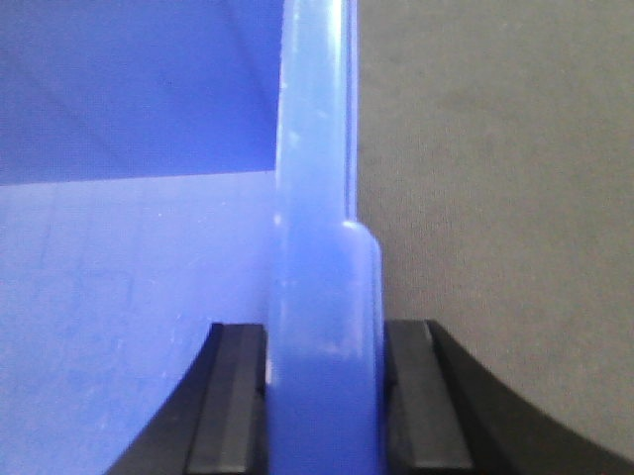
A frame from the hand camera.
Measured from the camera, is the belt near <496, 198> farther than the point at <604, 29>?
no

Estimate the distance between the camera and the point at <564, 40>.
about 22.0 inches

Which is at less depth: the point at <38, 58> or the point at <37, 445>?
the point at <38, 58>

